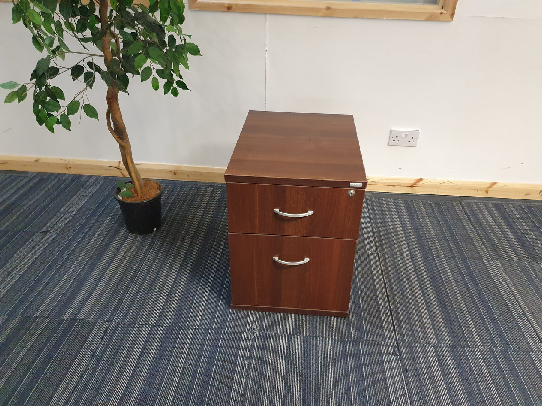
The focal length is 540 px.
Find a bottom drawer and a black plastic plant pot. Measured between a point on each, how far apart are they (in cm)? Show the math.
Bottom drawer: at (290, 279), depth ≈ 190.4 cm
Black plastic plant pot: at (141, 213), depth ≈ 229.7 cm
Offset across the image ≈ 65.8 cm
Depth offset = 229.7 - 190.4 = 39.3 cm
Total distance = sqrt(offset across the image^2 + depth offset^2) = sqrt(65.8^2 + 39.3^2) = 76.6 cm
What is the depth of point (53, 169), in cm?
283.1
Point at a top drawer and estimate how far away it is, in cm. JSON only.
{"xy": [294, 202], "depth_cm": 172.9}
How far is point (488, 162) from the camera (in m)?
2.62
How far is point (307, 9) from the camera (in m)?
2.27
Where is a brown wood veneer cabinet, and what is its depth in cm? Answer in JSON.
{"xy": [304, 192], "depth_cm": 170.6}
